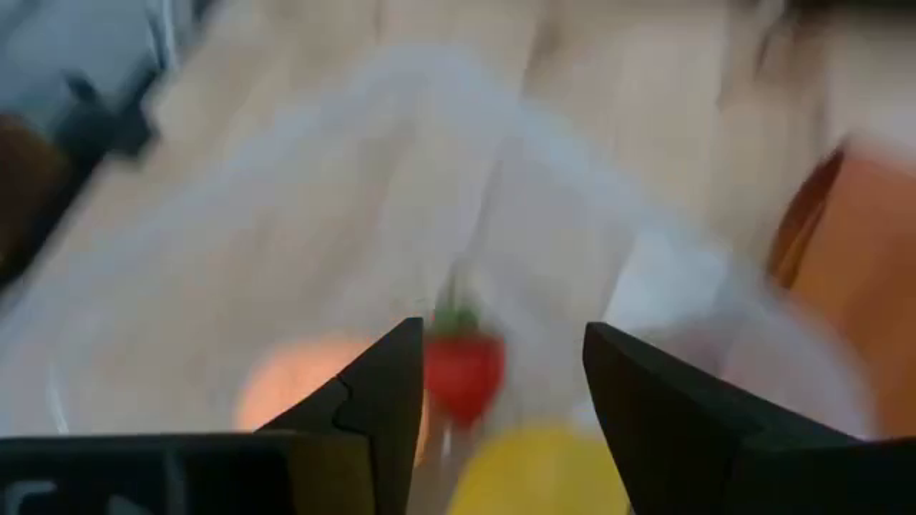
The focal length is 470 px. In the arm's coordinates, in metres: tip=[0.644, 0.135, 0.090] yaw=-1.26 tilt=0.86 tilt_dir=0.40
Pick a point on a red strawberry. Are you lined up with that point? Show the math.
Red strawberry: pixel (461, 371)
Spot straight below the gripper: (502, 395)
Gap right in the picture: about -0.013 m
Gap up in the picture: about 0.005 m
Picture right, in the arm's axes = (cos(yaw), sin(yaw)) = (cos(-1.26), sin(-1.26)) = (0.306, -0.952)
Picture up, in the arm's axes = (-sin(yaw), cos(yaw)) = (0.952, 0.306)
Move = gap right * picture right + gap up * picture up = -0.013 * (0.306, -0.952) + 0.005 * (0.952, 0.306) = (0.001, 0.014) m
Goal = tip + move = (0.644, 0.135) + (0.001, 0.014) = (0.645, 0.149) m
Length of the move = sqrt(0.001^2 + 0.014^2) = 0.014 m
Lined up (within 0.02 m)? 0.014 < 0.02, so yes
